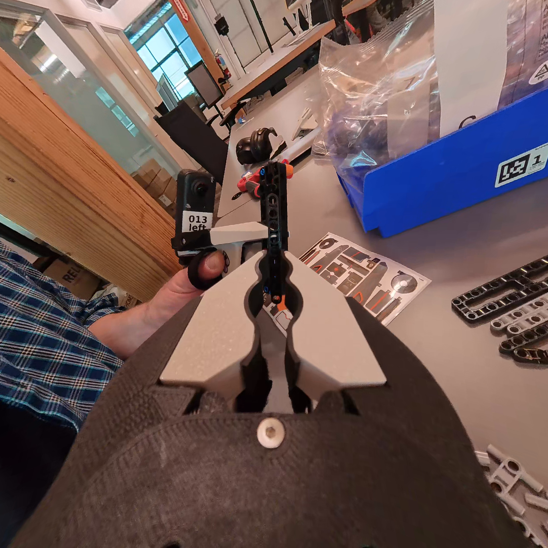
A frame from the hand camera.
Work out how far the spot at (138, 375) is from the camera's viewpoint. I need it in mm. Tell me briefly.
=> The spot at (138, 375) sits about 64 millimetres away.
how far apart the black beam at (274, 222) and the blue bin at (450, 183)
I need it in mm. Tell me briefly.
=> I get 208 millimetres.
How much distance separates the camera from the black beam at (274, 222) (mm)? Tell me briefly.
=> Its depth is about 147 millimetres.
Which is nearer in depth, the spot at (158, 1) or the blue bin at (450, 183)? Tell me briefly.
=> The blue bin at (450, 183) is nearer.
How far off is the spot at (138, 375) from the spot at (134, 315) (mm)? Tell me briefly.
=> Roughly 249 millimetres.
